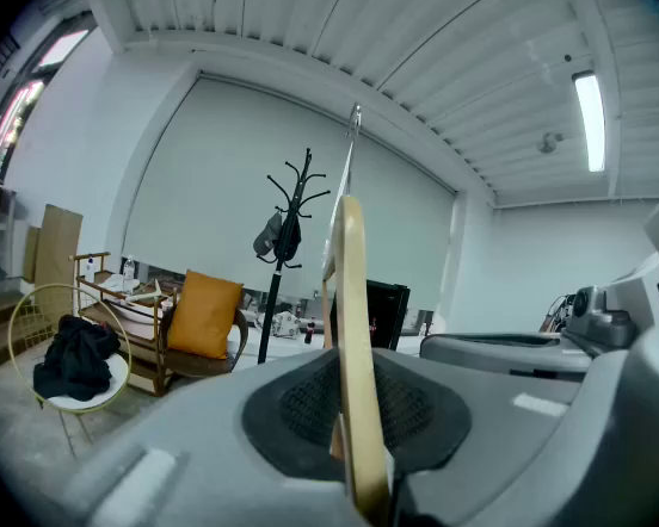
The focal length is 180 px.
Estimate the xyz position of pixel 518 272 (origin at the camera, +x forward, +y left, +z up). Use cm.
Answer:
(191.5, -289.0, -14.8)

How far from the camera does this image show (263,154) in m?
1.38

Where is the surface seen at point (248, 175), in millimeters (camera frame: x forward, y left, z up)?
(1359, 675, 717)

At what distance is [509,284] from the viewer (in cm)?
200.9

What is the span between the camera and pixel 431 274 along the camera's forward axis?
211.8 centimetres

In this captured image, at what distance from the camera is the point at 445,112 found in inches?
53.37

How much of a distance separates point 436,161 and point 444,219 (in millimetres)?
807

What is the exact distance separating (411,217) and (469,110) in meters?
1.38

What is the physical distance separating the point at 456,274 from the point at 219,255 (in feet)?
8.79

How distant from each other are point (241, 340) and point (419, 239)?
2059 millimetres

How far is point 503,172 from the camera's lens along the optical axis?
175.0 cm

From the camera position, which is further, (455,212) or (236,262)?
(455,212)

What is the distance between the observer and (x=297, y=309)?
6.539 ft

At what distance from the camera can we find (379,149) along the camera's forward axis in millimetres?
1757

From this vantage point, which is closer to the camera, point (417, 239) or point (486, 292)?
point (417, 239)

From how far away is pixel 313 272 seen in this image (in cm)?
159.2

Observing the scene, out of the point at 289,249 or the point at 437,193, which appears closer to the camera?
the point at 289,249
